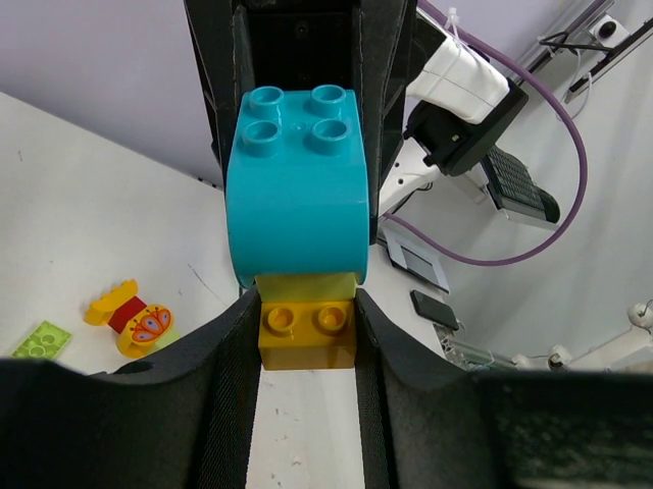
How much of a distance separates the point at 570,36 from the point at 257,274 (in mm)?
806

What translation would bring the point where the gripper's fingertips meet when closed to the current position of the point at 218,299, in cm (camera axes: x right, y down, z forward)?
(-15.4, 6.1, 45.4)

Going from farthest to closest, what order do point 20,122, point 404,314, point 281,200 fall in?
point 404,314 → point 20,122 → point 281,200

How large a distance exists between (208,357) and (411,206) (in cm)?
98.3

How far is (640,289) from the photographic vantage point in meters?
1.041

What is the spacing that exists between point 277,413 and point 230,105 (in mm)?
485

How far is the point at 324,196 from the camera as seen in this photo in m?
0.094

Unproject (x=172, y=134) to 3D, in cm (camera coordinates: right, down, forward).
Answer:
(-27.5, -20.3, 71.9)

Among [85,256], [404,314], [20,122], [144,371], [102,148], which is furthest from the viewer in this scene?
[404,314]

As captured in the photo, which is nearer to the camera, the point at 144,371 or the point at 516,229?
the point at 144,371

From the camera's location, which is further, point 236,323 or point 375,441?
point 236,323

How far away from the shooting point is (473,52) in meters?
0.379

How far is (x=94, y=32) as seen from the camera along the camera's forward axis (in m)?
0.585

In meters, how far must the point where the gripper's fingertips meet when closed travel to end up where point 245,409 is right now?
0.050

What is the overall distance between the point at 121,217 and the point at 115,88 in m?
0.227

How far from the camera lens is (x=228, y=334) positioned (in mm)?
97

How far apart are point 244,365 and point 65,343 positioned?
1.296ft

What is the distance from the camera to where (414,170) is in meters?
0.509

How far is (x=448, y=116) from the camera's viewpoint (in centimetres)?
47.4

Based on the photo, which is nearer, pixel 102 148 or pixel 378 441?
pixel 378 441

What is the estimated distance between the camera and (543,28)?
0.699m

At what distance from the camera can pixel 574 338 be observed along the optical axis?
3.798 feet

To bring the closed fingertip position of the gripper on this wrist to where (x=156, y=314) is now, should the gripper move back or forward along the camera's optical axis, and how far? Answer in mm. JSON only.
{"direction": "forward", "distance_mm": 329}

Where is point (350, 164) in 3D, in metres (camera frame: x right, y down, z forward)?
(0.006, -0.020, 0.097)

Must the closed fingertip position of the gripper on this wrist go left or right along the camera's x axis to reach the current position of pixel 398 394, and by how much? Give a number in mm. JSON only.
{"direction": "right", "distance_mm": 17}

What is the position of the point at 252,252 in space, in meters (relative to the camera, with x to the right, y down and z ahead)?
(-0.018, 0.001, 0.098)

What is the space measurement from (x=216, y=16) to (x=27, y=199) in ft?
1.717
